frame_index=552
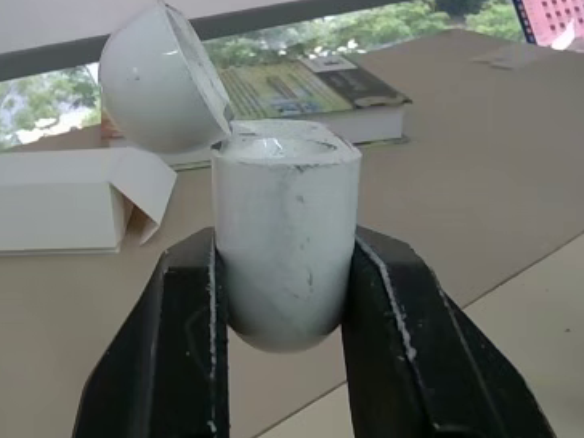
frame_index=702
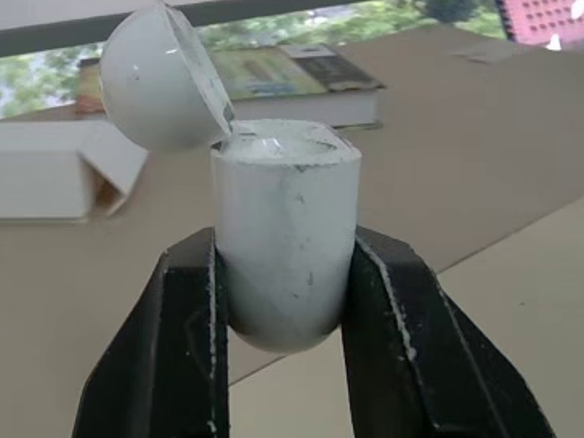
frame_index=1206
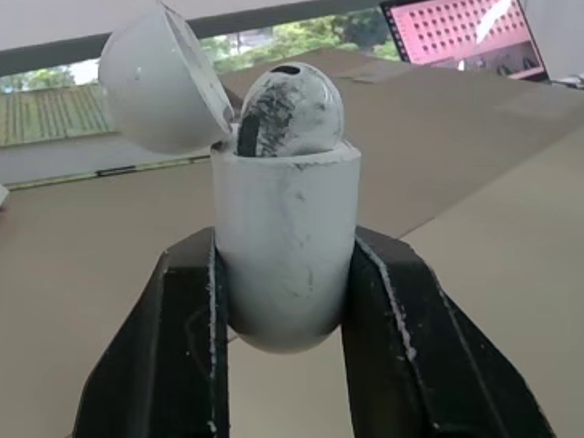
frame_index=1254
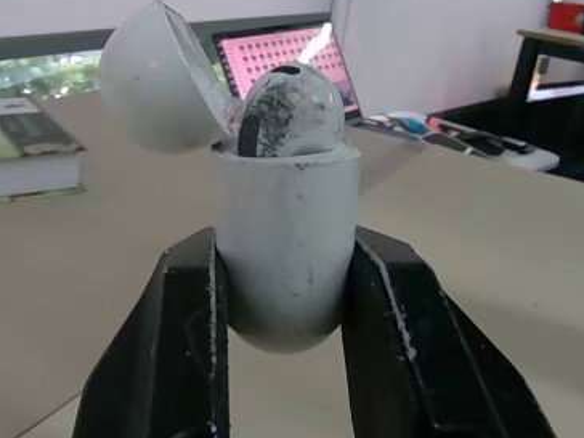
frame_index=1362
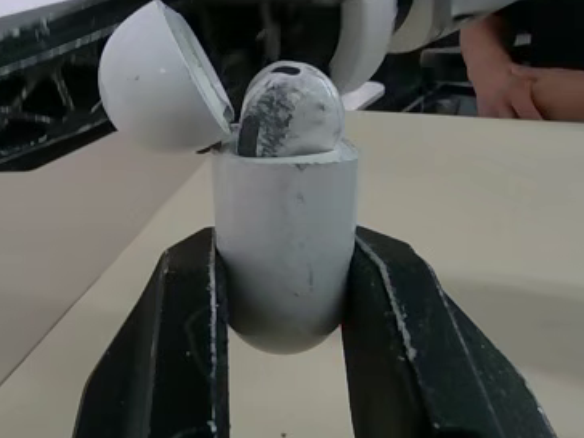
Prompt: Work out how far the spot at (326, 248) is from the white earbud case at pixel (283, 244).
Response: 0.005 meters.

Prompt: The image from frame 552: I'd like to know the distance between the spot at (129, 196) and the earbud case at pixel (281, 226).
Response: 0.324 meters.

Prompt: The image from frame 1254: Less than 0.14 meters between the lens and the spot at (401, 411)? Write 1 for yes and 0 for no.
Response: 1

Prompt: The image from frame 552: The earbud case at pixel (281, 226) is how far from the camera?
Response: 0.080 meters.

